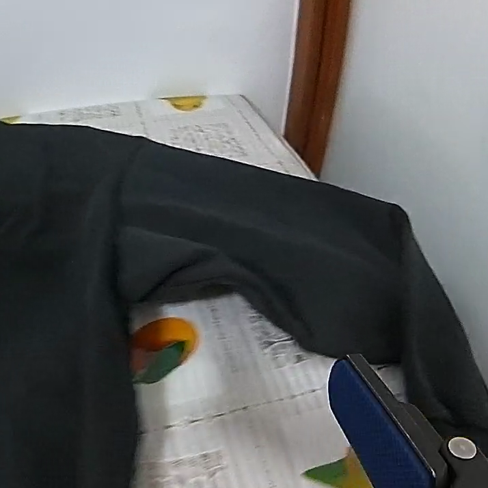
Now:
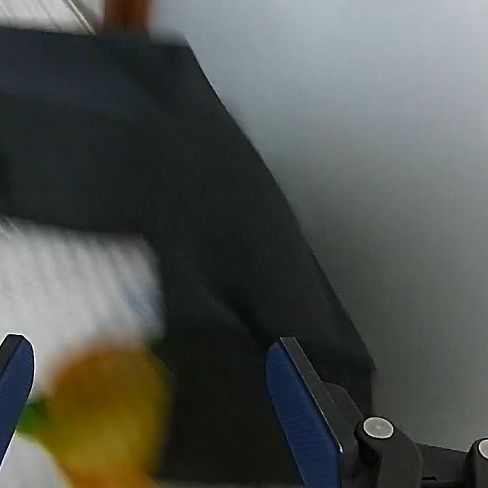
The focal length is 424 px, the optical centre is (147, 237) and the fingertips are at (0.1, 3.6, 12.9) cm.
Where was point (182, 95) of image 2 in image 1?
[403, 251]
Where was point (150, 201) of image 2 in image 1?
[390, 334]
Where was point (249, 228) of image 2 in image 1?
[448, 355]
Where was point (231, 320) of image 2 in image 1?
[449, 417]
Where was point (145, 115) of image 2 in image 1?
[377, 269]
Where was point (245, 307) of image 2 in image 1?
[453, 408]
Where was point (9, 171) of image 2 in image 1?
[300, 307]
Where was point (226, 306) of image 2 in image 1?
[445, 408]
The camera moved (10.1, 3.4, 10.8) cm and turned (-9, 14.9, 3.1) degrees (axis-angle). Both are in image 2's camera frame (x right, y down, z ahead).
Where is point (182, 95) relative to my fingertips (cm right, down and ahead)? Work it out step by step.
Match in image 1: (403, 251)
Lens distortion: too large to triangulate
Estimated depth ≈ 24.0 cm
Right of the camera ≈ 2.1 cm
Down from the camera ≈ -8.4 cm
Offset = (right, down, depth) − fingertips = (2.1, -8.4, 24.0) − (0.1, 3.6, 12.9) = (2.0, -12.0, 11.1) cm
Would closing now pinch that exact spot? no
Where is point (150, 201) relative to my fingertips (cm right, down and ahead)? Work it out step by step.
Match in image 1: (390, 334)
Lens distortion: too large to triangulate
Estimated depth ≈ 19.5 cm
Right of the camera = (x − centre x) × depth / focal length = (150 − 147) × 19.5 / 424 = 0.1 cm
Down from the camera = (y − centre y) × depth / focal length = (201 − 237) × 19.5 / 424 = -1.7 cm
Offset = (right, down, depth) − fingertips = (0.1, -1.7, 19.5) − (0.1, 3.6, 12.9) = (0.0, -5.3, 6.6) cm
Would closing now pinch that exact spot? no
